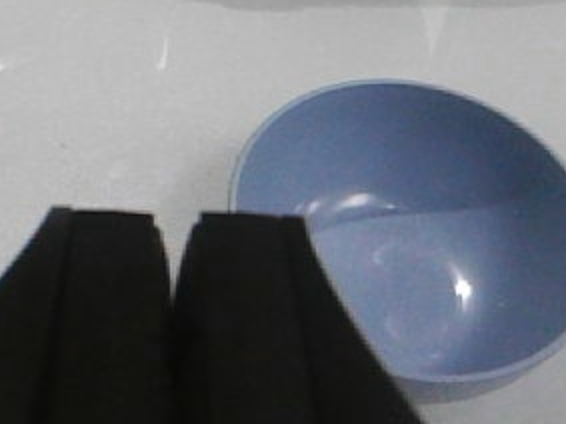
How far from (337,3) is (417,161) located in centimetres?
13.5

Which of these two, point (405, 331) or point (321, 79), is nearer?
point (405, 331)

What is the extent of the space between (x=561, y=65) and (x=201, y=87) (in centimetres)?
18.4

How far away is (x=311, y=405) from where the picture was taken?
85 mm

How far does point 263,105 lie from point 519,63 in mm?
136

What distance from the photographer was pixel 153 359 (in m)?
0.090

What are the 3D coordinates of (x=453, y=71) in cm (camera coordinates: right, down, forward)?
(8.6, -7.2, 50.5)

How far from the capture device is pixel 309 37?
511 mm

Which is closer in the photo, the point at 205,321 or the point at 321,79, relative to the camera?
the point at 205,321

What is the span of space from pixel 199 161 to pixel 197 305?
361 mm

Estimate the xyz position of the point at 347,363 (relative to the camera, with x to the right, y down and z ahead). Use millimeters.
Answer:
(5, 13, 91)

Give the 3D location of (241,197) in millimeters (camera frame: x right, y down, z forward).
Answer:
(-16, -6, 385)

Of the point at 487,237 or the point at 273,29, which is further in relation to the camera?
the point at 273,29

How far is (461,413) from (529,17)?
23.5 centimetres

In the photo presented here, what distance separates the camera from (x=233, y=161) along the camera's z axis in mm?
459

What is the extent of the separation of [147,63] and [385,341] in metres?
0.184

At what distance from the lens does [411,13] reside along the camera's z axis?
1.737ft

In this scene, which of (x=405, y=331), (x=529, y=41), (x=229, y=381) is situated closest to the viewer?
(x=229, y=381)

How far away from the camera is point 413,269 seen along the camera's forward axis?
1.409 ft

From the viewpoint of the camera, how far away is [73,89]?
0.476 m

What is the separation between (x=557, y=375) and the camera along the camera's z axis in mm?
409

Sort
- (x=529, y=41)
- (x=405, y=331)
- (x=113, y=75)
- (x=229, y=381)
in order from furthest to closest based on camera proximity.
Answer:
(x=529, y=41)
(x=113, y=75)
(x=405, y=331)
(x=229, y=381)

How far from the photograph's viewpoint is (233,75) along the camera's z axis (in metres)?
0.491
